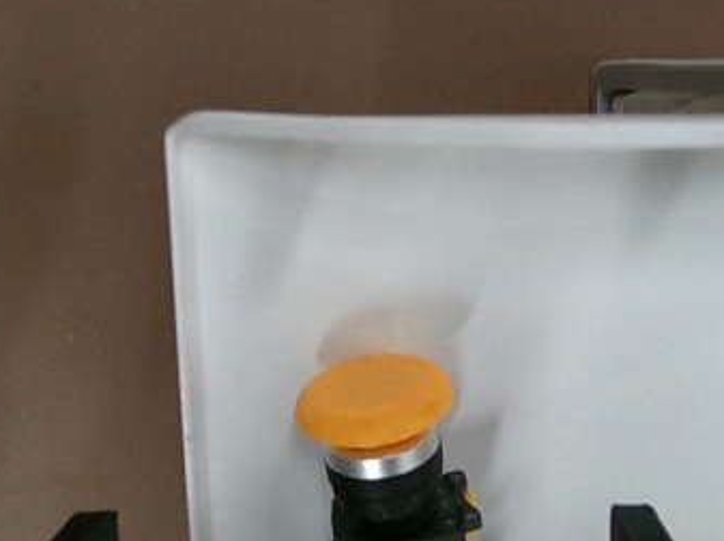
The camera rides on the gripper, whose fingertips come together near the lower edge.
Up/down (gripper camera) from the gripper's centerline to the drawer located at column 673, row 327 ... up
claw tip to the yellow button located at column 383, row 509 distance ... 4.6 centimeters
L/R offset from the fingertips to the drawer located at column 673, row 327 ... right 8.1 centimeters
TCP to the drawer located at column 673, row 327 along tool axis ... 6.8 centimeters
